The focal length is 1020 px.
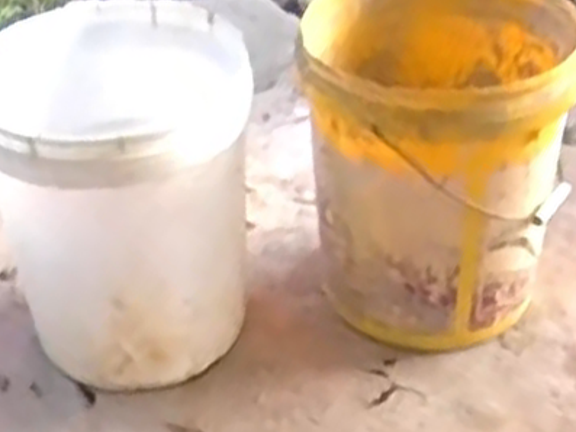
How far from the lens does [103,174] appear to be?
1.019 metres

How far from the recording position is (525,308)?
4.311ft

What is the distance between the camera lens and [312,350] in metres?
1.292

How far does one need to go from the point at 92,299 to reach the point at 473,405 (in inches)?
17.73

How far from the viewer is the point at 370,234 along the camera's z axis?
1.175m

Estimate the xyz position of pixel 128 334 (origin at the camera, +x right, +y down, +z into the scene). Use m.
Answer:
(-0.181, 0.134, 1.156)

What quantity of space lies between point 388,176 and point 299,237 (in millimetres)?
384

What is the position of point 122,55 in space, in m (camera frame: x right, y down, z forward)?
(-0.202, -0.196, 1.229)

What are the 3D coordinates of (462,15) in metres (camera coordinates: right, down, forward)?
(0.210, -0.243, 1.238)

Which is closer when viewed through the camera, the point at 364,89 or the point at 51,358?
the point at 364,89

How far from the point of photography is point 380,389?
1.234m

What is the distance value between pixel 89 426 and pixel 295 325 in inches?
11.33

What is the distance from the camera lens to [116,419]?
1.186 metres

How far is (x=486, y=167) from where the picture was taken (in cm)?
107.3

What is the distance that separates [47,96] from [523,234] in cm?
60.8

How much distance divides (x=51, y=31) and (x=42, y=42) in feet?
0.069

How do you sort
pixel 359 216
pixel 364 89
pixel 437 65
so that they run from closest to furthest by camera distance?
1. pixel 364 89
2. pixel 359 216
3. pixel 437 65

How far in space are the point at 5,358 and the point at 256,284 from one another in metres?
0.328

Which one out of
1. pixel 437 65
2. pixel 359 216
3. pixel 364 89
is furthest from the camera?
pixel 437 65

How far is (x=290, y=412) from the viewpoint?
1197 mm

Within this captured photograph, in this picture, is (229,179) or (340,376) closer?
(229,179)

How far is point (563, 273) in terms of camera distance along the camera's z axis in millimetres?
1380
